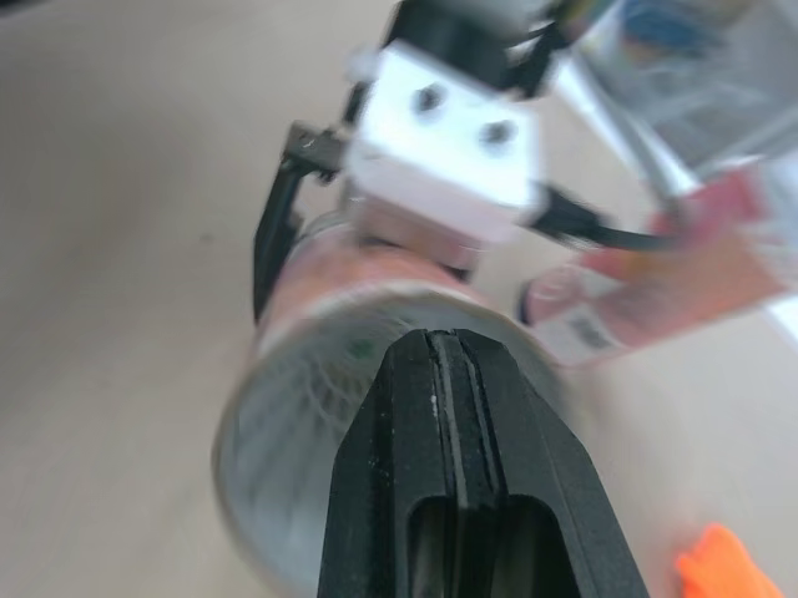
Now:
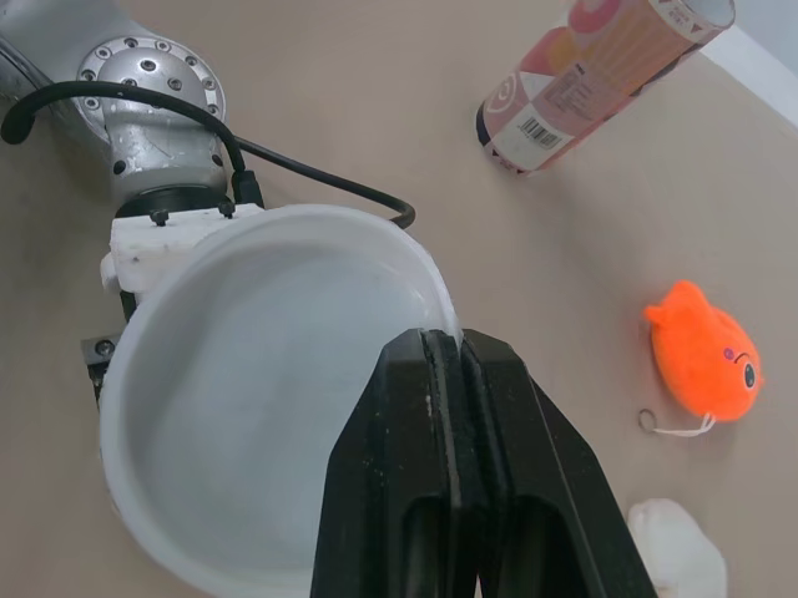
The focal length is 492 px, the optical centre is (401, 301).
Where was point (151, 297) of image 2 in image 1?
moved
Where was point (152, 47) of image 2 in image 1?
moved
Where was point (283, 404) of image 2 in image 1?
out of view
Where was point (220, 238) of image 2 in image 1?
moved
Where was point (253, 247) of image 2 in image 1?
moved
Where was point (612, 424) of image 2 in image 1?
out of view
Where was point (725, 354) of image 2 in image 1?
out of view
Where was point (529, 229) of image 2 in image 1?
hidden
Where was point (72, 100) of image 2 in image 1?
moved
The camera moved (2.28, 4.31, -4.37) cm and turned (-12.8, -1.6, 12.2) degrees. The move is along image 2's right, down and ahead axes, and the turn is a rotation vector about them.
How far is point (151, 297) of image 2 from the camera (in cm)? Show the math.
Match in image 1: it moved, so can't triangulate
Estimated depth ≈ 8.7 cm
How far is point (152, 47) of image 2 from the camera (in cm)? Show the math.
Match in image 1: it moved, so can't triangulate
Estimated depth ≈ 21.0 cm
